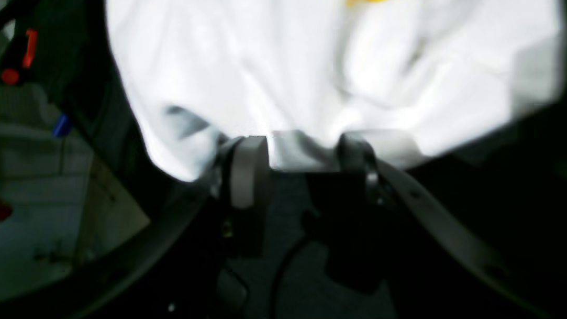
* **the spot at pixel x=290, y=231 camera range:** 0.158 metres
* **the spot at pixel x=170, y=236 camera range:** 0.066 metres
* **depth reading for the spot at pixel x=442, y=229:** 0.061 metres
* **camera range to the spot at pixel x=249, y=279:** 0.173 metres
